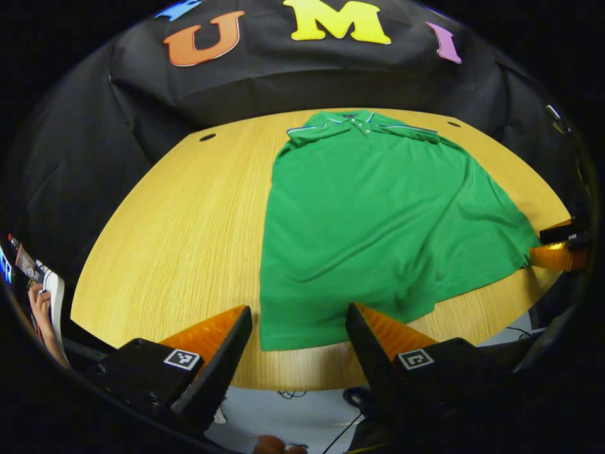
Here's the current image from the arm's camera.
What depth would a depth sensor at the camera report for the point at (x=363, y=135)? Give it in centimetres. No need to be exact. 34 cm
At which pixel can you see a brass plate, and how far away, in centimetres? I can't spot any brass plate.
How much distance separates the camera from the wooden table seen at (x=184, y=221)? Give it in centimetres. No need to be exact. 24 cm
